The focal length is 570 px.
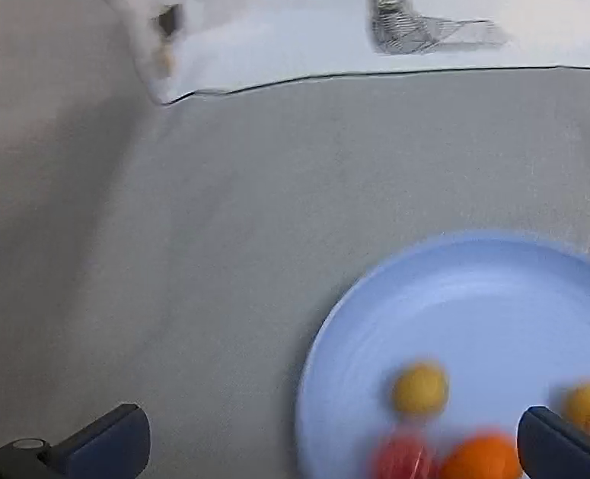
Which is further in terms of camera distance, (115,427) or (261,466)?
(261,466)

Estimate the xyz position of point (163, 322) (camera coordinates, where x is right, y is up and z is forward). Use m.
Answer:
(-0.076, -0.047, 0.317)

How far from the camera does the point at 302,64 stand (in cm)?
47.5

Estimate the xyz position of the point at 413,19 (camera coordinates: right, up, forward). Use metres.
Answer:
(0.107, 0.208, 0.495)

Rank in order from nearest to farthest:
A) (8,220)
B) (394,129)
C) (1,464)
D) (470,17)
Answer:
(1,464)
(8,220)
(394,129)
(470,17)

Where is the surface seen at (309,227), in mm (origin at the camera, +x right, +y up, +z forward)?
(9, 7, 354)

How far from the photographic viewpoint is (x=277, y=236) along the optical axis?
353 mm

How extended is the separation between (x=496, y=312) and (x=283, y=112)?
23.0 centimetres

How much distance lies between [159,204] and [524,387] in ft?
0.848

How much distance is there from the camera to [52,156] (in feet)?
0.951

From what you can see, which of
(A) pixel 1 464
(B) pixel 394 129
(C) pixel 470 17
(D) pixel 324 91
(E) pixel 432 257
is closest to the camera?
(A) pixel 1 464

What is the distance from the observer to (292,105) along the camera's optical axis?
0.437 metres

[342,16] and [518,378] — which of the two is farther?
[342,16]

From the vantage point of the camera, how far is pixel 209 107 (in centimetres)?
44.9

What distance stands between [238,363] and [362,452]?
8.4 centimetres

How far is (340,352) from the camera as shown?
0.276 m

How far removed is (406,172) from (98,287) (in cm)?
21.2

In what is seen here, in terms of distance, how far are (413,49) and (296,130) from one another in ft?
0.479

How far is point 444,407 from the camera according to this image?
26.2cm

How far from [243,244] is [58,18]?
0.623 feet

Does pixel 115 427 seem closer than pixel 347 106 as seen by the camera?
Yes

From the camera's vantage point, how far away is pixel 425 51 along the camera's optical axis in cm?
47.1

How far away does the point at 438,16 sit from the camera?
1.622 ft
